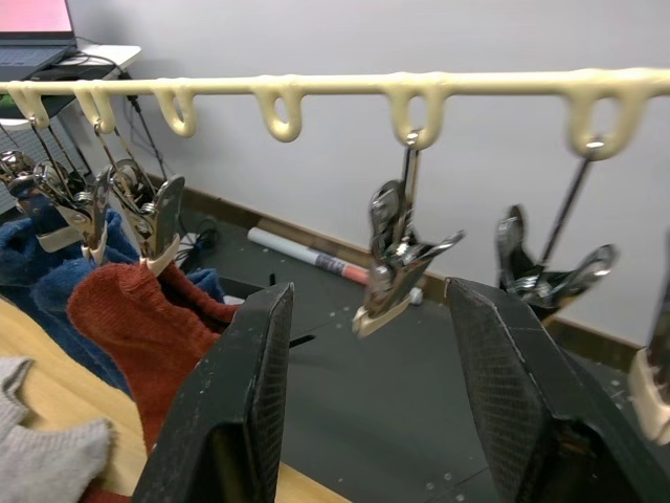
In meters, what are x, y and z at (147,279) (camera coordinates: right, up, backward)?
(-0.082, -0.013, -0.174)

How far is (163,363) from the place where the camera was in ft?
0.657

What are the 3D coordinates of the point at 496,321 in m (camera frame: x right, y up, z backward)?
(0.029, -0.013, -0.075)

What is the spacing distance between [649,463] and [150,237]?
0.181 m

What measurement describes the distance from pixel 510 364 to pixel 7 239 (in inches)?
9.28

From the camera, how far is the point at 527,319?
0.075m

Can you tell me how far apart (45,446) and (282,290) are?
31.7cm

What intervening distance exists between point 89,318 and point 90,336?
0.045 feet

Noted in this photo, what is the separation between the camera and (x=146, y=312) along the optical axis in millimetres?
178

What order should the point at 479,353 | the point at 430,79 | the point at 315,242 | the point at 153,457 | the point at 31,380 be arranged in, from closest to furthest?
the point at 153,457 → the point at 479,353 → the point at 430,79 → the point at 31,380 → the point at 315,242

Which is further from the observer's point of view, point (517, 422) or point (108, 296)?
point (108, 296)

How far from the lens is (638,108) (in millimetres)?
114

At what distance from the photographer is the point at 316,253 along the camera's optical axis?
126.5 centimetres

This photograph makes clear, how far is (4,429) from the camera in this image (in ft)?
1.014

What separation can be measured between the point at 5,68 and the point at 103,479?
1025mm

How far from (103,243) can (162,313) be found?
0.174 feet

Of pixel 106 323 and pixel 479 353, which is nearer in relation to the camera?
pixel 479 353

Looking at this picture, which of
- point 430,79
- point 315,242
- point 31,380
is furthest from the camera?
point 315,242

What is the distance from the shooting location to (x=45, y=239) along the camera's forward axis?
7.95 inches

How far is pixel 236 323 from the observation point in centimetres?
8.0

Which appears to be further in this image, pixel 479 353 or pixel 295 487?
pixel 295 487

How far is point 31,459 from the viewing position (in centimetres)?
29.2

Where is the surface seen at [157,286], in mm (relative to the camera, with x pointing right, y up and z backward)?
(-79, -17, -179)
